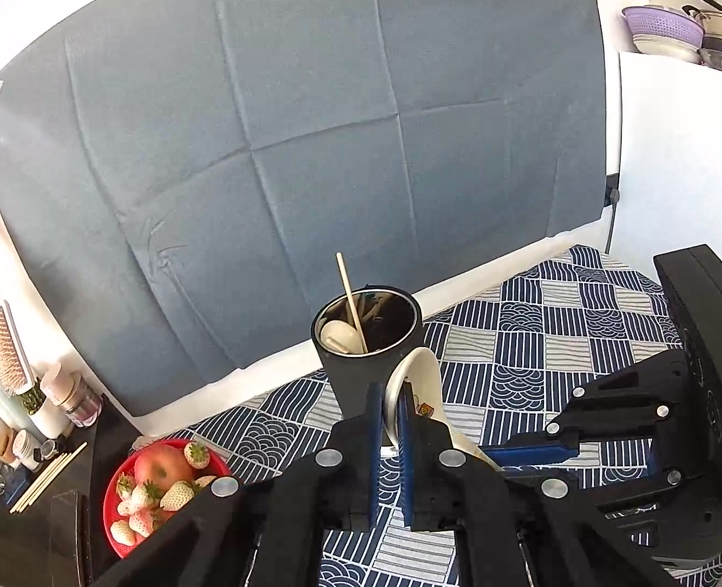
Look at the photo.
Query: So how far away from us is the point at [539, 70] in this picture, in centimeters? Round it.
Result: Estimated at 45 cm.
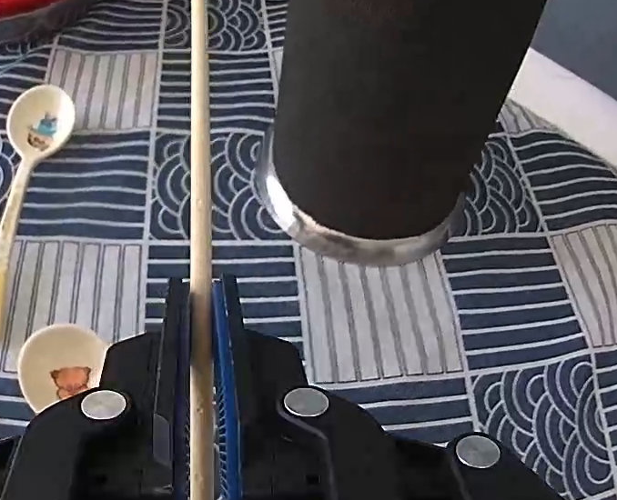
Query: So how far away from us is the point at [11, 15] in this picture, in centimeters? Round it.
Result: Estimated at 29 cm.
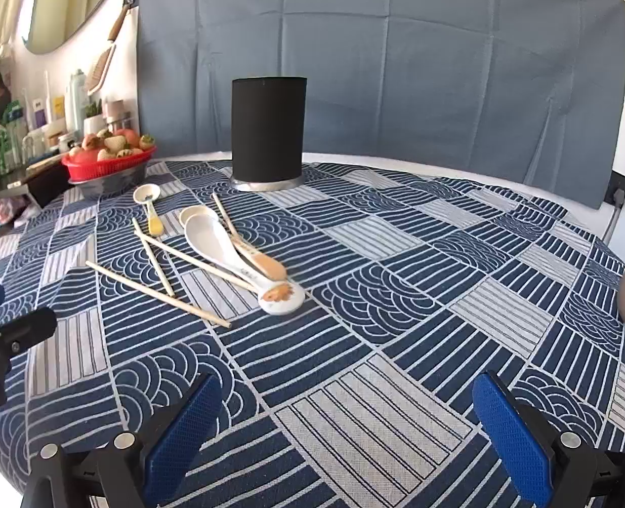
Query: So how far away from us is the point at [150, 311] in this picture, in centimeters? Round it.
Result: Estimated at 20 cm.
